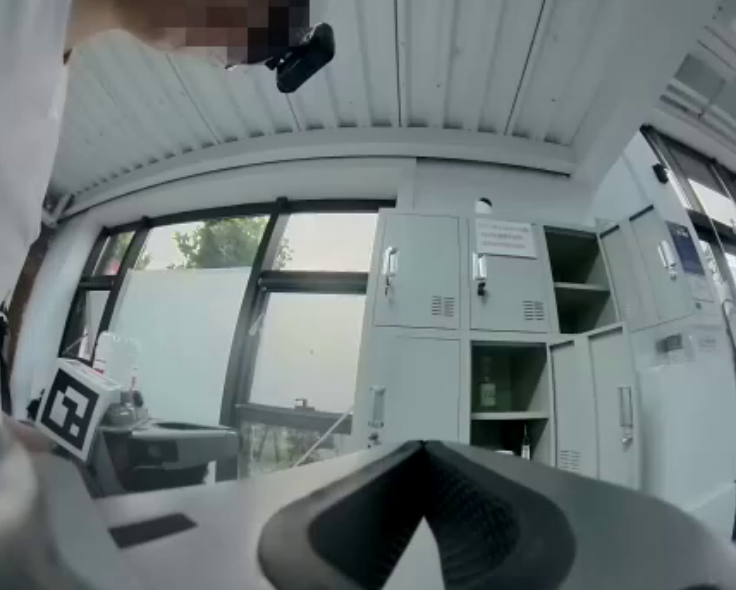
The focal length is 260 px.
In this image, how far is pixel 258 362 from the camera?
153.1cm

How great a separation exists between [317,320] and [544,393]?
48.74 inches

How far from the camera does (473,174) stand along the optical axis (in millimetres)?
1510

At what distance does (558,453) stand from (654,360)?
644mm

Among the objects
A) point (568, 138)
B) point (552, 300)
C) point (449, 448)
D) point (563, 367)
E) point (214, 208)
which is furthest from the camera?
point (214, 208)

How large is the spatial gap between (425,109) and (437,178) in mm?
477

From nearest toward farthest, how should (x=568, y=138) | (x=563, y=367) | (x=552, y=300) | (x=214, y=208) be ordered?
(x=563, y=367), (x=552, y=300), (x=568, y=138), (x=214, y=208)

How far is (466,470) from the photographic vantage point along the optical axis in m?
0.071

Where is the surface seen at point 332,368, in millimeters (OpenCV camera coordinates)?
(-200, 401, 1414)

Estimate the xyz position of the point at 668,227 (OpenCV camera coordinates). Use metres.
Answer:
(0.922, -0.237, 0.471)

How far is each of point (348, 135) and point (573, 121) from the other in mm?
1535

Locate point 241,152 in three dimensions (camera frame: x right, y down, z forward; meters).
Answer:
(-0.957, -1.030, 1.775)

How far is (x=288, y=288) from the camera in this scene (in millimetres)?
1646

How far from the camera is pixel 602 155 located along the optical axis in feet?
3.707

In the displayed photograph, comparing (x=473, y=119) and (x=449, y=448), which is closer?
(x=449, y=448)

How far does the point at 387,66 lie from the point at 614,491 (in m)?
1.850

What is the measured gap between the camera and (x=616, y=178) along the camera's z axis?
135.4 centimetres

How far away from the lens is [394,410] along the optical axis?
25.72 inches

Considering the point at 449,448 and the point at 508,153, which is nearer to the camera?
the point at 449,448

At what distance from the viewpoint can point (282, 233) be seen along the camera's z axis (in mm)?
1906

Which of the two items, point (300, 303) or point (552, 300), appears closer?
point (552, 300)

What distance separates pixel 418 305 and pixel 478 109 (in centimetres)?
147.6

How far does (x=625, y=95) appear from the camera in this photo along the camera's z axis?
766mm
